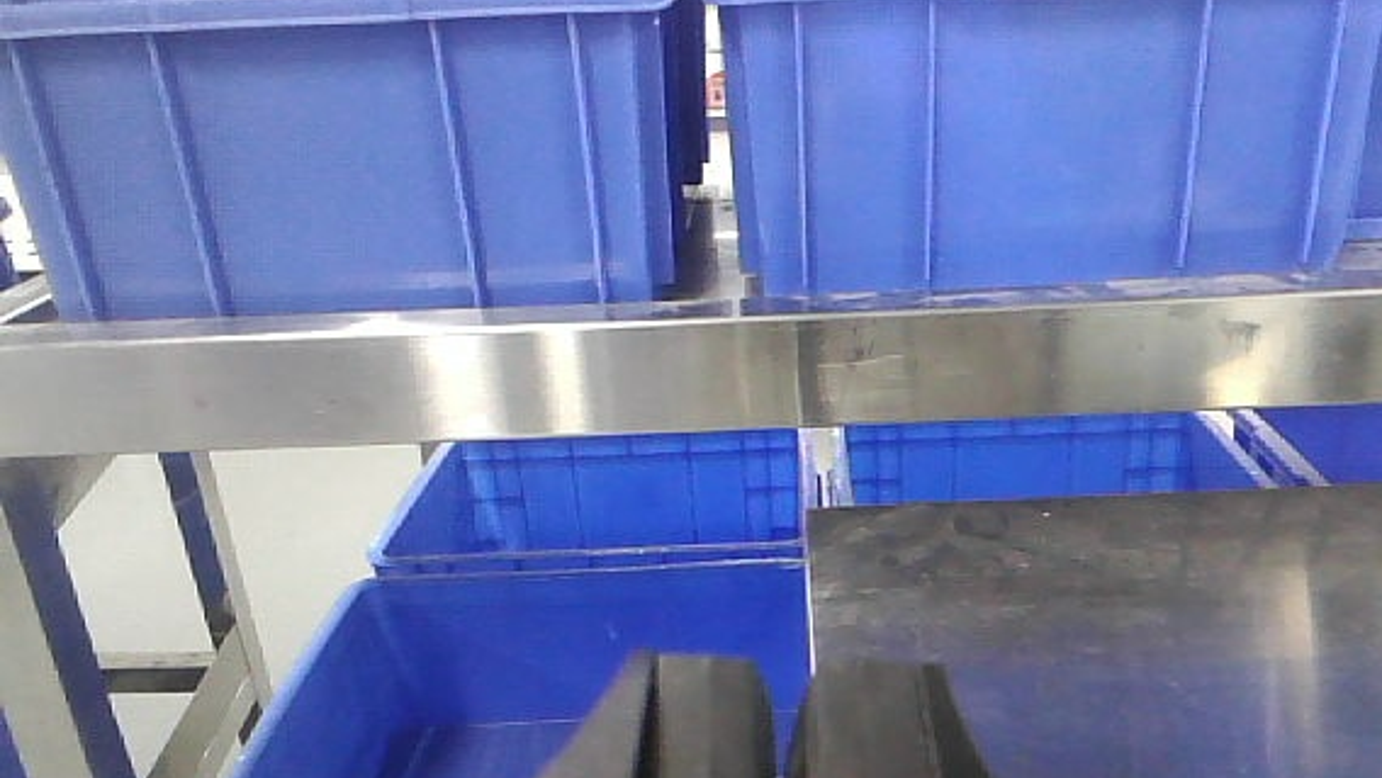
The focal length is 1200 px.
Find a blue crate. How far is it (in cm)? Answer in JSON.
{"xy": [959, 117], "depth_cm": 62.7}
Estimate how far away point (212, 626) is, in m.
1.425
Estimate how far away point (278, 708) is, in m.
0.898
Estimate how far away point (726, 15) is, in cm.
58.9
